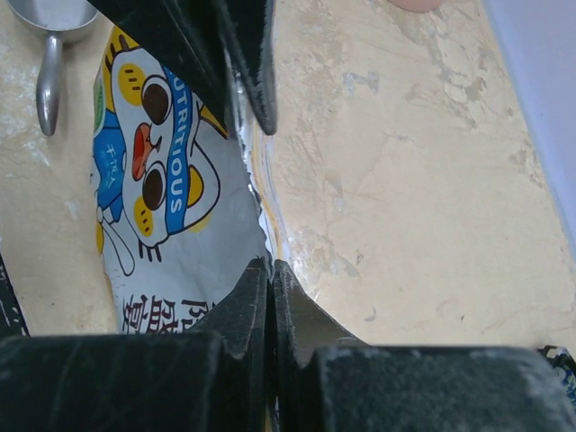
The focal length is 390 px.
1. Do you know how far the fingertips are from the metal scoop?
39.6cm.
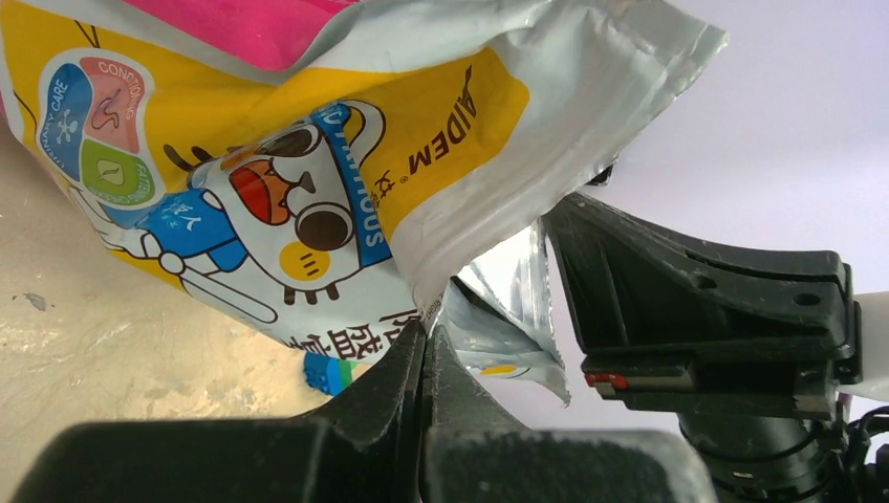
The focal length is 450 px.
2. Do you know how far the fingertips are from the pet food bag at (304, 189)?
8.8cm.
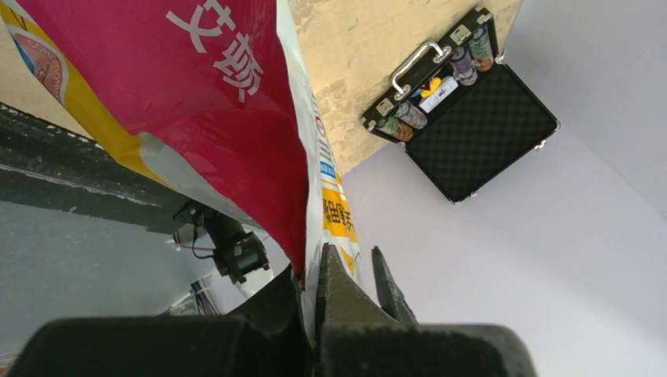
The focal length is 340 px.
3. Do you know how far the fingertips are from the bag at (175, 75)?
9.6cm.
